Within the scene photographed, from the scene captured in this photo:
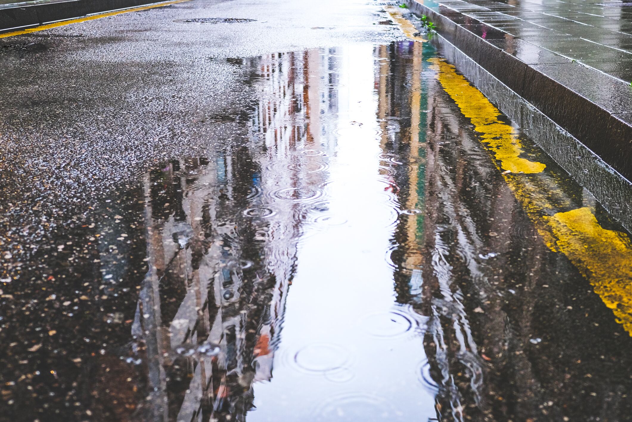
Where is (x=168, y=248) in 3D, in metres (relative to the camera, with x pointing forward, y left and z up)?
(2.40, 0.52, -0.13)

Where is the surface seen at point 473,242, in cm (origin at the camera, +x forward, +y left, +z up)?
(244, -57, -11)

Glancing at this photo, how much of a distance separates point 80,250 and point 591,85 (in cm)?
293

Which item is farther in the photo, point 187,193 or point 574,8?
point 574,8

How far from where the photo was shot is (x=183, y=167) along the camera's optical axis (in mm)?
3355

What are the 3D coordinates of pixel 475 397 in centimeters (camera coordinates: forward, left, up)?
(159, -37, -44)

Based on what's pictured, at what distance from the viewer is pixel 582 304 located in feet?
6.56

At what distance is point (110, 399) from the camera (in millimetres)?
1603

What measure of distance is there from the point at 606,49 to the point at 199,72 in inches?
135

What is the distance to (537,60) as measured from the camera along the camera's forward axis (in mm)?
4887

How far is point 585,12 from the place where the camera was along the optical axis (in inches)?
356

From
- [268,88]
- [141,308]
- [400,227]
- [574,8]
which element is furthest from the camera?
[574,8]

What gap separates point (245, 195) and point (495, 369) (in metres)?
1.54

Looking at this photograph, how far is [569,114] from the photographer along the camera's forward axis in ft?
12.2

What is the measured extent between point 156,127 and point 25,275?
2052 millimetres

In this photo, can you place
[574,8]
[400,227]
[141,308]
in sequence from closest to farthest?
[141,308], [400,227], [574,8]

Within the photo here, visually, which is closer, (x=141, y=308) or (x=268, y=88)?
(x=141, y=308)

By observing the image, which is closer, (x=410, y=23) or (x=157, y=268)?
(x=157, y=268)

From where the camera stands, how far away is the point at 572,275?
2.19m

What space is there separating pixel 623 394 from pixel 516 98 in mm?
3483

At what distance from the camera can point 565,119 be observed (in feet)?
12.3

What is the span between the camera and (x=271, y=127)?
13.6ft

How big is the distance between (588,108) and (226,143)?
1.90 metres
